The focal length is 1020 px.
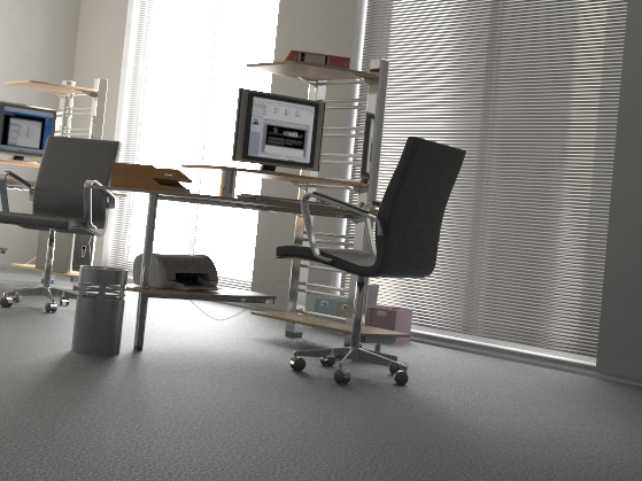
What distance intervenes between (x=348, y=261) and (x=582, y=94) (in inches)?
80.0

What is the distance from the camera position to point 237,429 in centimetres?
314

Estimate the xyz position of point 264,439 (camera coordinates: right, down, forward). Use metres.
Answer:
(-0.17, 0.59, 3.05)

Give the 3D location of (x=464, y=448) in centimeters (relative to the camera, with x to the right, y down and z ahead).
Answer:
(45, 64, 320)

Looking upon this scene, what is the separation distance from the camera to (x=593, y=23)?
5.55 metres

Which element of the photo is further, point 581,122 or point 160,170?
point 581,122

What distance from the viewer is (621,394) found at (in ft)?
15.7

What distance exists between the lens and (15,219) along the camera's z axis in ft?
19.0

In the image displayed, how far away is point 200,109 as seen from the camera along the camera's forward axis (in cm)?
803

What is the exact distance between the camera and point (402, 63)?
6.53 metres

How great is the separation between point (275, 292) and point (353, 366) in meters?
2.42

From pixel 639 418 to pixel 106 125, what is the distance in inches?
235

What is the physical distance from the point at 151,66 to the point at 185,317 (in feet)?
10.6

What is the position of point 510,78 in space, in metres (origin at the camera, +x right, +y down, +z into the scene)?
(1.11, -0.95, 5.93)

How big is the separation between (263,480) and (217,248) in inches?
215

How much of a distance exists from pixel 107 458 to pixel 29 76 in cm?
703

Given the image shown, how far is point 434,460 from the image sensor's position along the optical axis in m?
2.98

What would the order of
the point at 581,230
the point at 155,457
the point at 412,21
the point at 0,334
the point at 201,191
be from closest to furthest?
the point at 155,457
the point at 0,334
the point at 581,230
the point at 412,21
the point at 201,191

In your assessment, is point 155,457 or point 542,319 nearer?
point 155,457

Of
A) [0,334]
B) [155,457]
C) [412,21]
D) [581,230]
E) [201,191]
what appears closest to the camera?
[155,457]

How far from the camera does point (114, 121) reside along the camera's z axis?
8.79m

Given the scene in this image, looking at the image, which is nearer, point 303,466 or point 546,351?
point 303,466

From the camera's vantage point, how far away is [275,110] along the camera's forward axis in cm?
530
